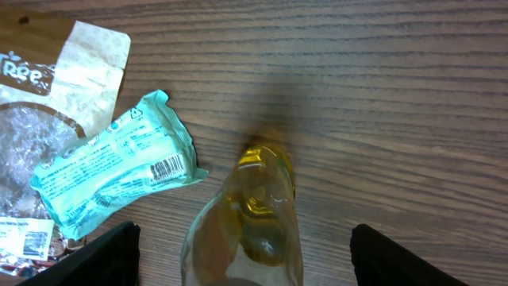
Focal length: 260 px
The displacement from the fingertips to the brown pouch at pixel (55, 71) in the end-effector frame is 149mm to the left, 39mm up and 124mm forward.
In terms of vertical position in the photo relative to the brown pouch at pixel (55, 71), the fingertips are further down.
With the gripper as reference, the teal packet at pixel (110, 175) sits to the left.
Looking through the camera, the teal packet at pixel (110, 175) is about 193mm away.
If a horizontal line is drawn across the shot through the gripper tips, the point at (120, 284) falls below it.
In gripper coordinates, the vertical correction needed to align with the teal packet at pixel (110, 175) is 32mm down.
